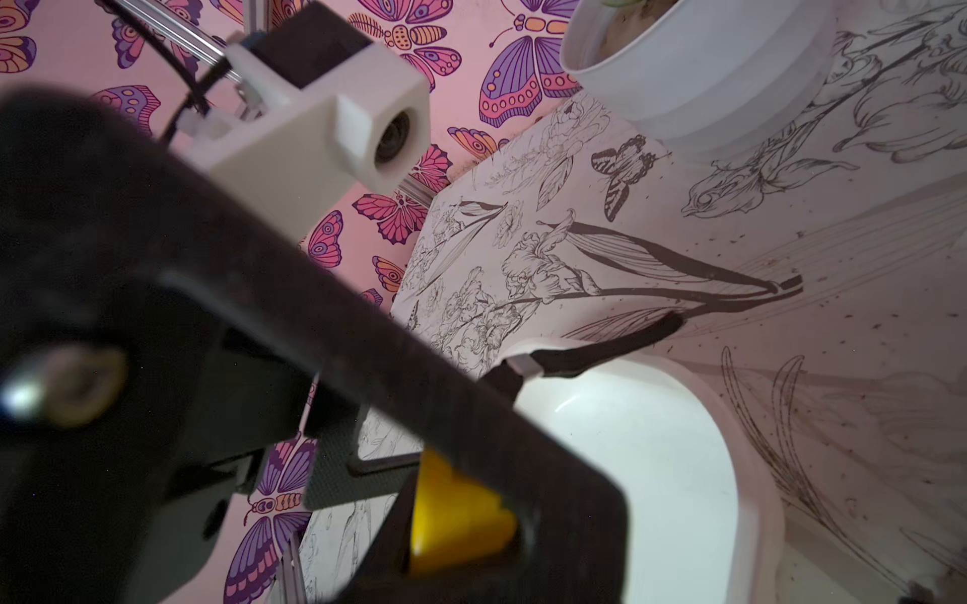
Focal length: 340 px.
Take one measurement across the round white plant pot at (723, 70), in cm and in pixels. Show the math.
True size ≈ 13.9 cm
Edge pixels: (577, 80), (824, 80)
Apparent size = 824 - 577 = 247 px
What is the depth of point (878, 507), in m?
0.127
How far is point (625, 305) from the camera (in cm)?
25.2
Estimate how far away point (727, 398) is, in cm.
17.8
